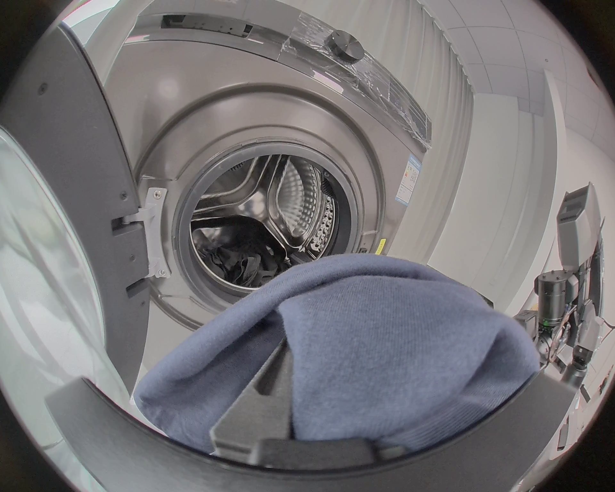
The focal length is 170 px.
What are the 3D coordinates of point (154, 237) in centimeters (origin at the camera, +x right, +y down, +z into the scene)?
(-19.6, -1.0, 16.7)

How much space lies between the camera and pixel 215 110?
0.143 m

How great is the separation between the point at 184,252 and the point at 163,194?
0.081m

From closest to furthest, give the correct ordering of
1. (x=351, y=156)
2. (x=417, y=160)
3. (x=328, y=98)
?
(x=328, y=98), (x=351, y=156), (x=417, y=160)

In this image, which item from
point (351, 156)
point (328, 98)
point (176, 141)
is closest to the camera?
point (176, 141)

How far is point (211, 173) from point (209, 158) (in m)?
0.019

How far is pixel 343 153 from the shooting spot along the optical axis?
0.787 feet

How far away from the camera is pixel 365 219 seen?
1.067ft

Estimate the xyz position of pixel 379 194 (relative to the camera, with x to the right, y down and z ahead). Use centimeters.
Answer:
(14.6, -10.1, 30.7)

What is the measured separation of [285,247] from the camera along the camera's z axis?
609mm

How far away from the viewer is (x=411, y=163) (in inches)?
12.04

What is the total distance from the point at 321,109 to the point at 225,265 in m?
0.410

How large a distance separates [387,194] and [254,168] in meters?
0.360

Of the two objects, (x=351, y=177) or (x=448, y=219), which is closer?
(x=351, y=177)

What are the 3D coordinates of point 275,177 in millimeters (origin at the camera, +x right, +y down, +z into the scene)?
(-94, -207, 478)

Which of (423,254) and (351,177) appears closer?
(351,177)

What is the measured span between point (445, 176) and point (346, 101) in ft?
6.462

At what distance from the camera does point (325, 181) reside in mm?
302

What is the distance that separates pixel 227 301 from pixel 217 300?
0.020m

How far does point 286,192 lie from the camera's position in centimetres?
52.7

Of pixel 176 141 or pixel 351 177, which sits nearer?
pixel 176 141

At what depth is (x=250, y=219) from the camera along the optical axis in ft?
1.649

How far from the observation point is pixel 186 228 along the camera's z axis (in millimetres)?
186
